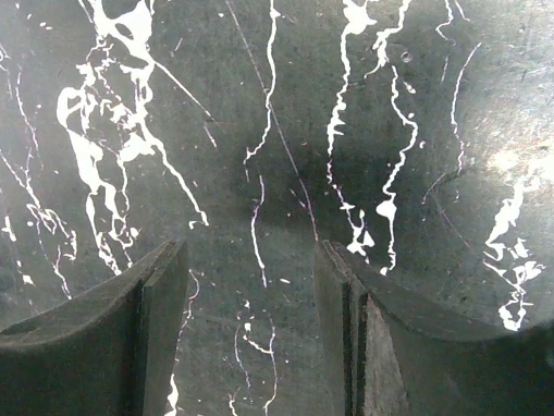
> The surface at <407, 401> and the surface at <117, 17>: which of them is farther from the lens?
surface at <117, 17>
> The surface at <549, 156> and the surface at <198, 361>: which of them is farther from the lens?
surface at <198, 361>
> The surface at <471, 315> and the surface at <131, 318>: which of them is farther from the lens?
surface at <471, 315>
